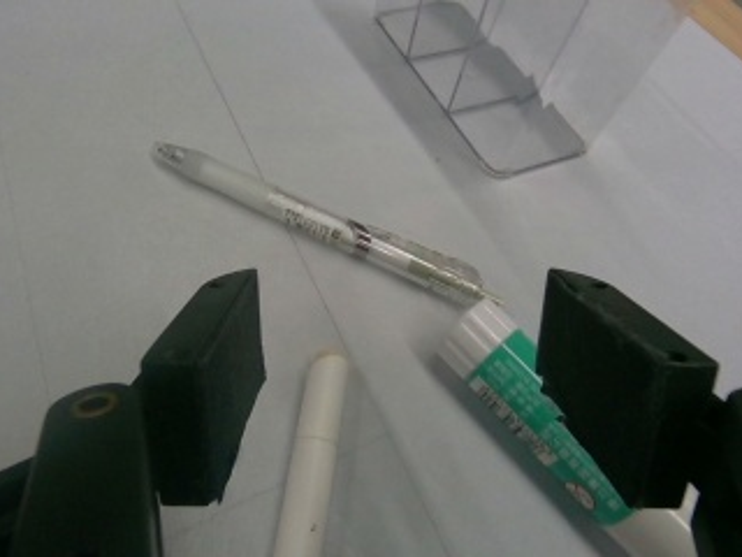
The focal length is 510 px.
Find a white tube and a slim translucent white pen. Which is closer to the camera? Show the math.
White tube: at (318, 428), depth: about 14.8 cm
Slim translucent white pen: at (437, 272), depth: about 18.4 cm
Depths: 14.8 < 18.4
Closer: white tube
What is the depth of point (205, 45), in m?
0.247
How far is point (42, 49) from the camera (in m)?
0.230
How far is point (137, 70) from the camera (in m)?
0.231
